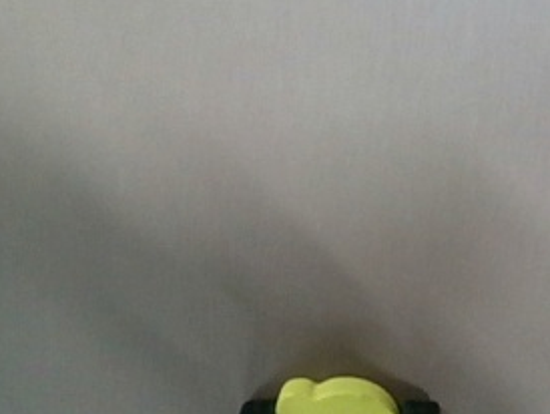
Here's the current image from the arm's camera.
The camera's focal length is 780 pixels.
<question>Now find how far the spot at (217,15) is from the spot at (426,288). Answer in cm. Leave out the unit.</question>
<answer>6.6</answer>
<question>Depth to the spot at (426,288), please. Answer in cm. Leave out the unit.</question>
<answer>15.2</answer>
<question>Depth of the spot at (165,73) from the viewer, in cm? Leave out the unit.</question>
<answer>15.1</answer>
<question>Range to the spot at (31,360), in cm? Leave out the unit.</question>
<answer>16.6</answer>
<question>Find the depth of the spot at (203,165). Answer in cm. Leave out the unit.</question>
<answer>15.4</answer>
